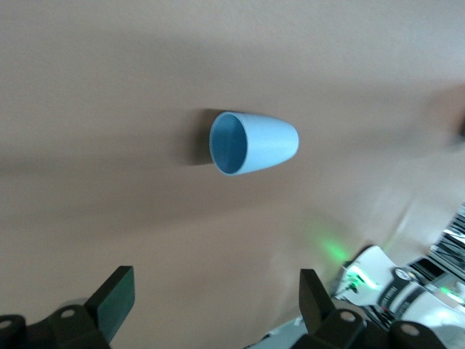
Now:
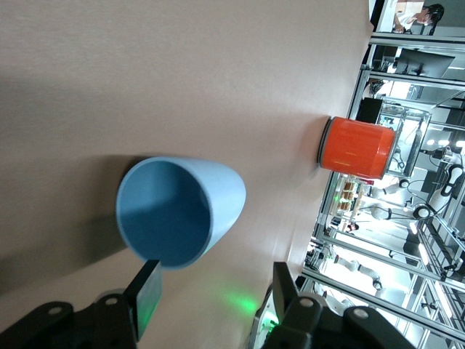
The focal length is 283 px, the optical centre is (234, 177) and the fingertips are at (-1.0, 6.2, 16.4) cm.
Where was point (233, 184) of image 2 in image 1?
[281, 135]
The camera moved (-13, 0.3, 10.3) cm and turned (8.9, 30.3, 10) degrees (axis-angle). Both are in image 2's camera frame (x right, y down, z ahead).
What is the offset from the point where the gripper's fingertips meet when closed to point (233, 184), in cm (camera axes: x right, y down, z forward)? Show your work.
Match in image 1: (281, 135)
Lens distortion: small
Without the rotation = (281, 135) rotated by (-8.9, -30.3, -10) degrees = (122, 185)
Disparity in x = 122 - 233 = -111 px
Pixels from centre = 122 - 234 = -112 px
Depth = (focal length * move right - pixels from centre * move ahead) / disparity = (283 * (-13) - (-112) * 10.3) / (-111) = (-3679 - (-1153.6)) / (-111) = -2525.4 / (-111) = 22.8 cm
Right of the camera = (x - centre x) * depth / focal length = (233 - 234) * 22.8 / 283 = -0.1 cm
Down from the camera = (y - centre y) * depth / focal length = (184 - 177) * 22.8 / 283 = 0.6 cm
From the fingertips = (right, down, depth) - fingertips = (-0.1, 0.6, 22.8) - (-1.0, 6.2, 16.4) = (0.9, -5.6, 6.4) cm
Is that point where the fingertips would close? no
